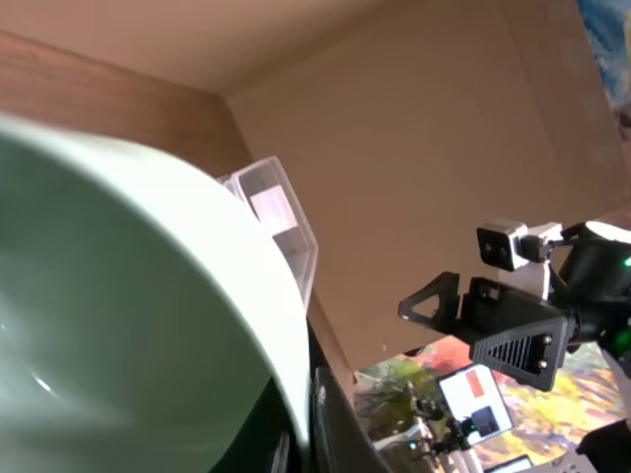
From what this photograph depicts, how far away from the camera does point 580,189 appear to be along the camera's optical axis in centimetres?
96.6

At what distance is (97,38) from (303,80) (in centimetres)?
57.4

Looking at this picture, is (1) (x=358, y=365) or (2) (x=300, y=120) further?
(1) (x=358, y=365)

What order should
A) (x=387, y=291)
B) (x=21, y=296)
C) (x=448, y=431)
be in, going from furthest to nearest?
(x=448, y=431), (x=387, y=291), (x=21, y=296)

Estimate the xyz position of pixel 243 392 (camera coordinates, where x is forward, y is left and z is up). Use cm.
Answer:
(12.9, 2.2, -4.7)

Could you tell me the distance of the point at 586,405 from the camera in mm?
2523

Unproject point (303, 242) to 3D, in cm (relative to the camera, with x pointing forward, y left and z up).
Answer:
(75.1, 2.2, -1.1)

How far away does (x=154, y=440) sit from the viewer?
0.132 m

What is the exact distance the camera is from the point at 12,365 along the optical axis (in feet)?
0.406

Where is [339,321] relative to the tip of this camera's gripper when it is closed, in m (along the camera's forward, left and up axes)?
(1.026, -0.066, -0.188)

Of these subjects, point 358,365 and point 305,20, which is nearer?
point 305,20

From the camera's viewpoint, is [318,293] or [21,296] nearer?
[21,296]

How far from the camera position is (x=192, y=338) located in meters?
0.133

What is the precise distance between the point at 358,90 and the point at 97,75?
2.007ft

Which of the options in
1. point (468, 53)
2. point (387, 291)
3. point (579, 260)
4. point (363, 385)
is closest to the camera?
point (579, 260)

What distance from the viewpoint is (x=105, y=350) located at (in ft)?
0.437

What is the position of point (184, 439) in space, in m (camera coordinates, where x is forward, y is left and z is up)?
(0.133, 0.041, -0.064)

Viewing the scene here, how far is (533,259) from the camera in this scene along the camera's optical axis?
0.380 metres

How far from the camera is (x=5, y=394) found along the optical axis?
4.80 inches

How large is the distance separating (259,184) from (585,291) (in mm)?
497

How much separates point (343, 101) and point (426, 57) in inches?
7.85

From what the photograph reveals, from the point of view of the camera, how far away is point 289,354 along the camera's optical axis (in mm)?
77

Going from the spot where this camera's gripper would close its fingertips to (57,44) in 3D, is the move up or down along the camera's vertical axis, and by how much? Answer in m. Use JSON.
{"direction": "up", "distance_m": 0.224}

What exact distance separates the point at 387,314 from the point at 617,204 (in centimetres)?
58.0

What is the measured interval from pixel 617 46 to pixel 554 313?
96.71 inches

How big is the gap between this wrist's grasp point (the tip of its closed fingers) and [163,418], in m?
0.065

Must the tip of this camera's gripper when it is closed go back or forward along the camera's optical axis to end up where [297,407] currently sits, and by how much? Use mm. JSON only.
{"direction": "back", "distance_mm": 24}
